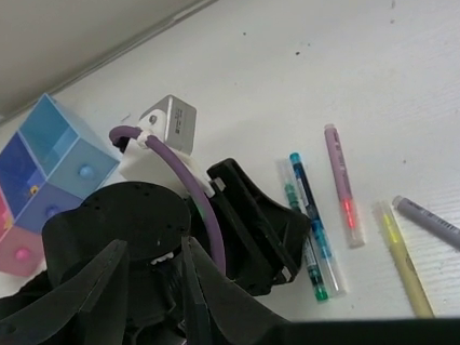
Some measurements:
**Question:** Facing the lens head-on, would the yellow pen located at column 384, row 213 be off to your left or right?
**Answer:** Left

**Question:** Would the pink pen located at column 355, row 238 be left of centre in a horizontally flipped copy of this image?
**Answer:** Yes

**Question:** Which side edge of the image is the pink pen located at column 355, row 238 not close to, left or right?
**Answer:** Left

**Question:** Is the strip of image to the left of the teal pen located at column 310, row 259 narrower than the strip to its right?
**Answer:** No

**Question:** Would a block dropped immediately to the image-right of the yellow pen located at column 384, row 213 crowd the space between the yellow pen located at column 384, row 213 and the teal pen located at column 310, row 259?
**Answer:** No

